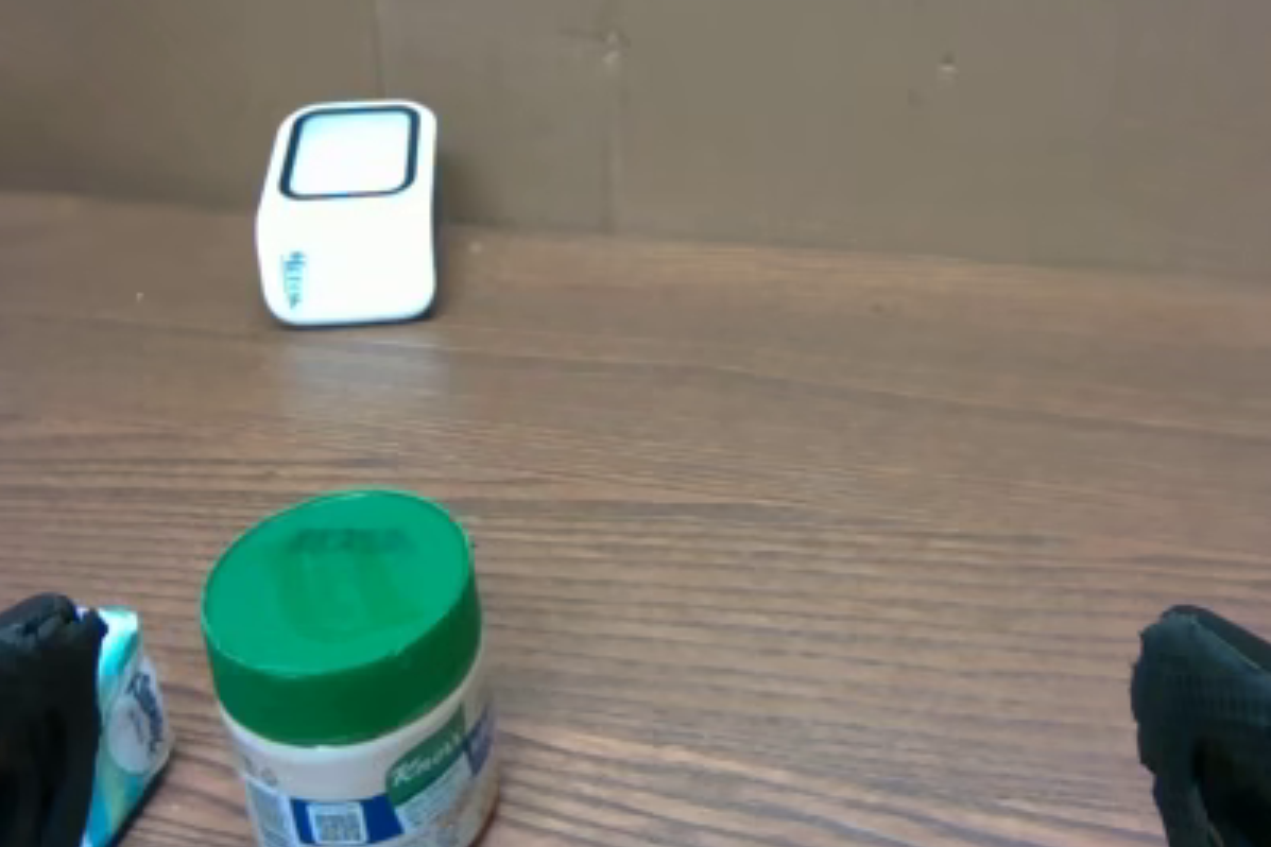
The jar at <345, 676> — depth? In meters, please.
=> 0.227 m
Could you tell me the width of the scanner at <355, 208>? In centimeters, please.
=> 9.2 cm
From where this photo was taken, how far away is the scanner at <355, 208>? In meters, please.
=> 0.537 m
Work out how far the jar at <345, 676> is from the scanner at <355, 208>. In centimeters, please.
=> 34.4 cm
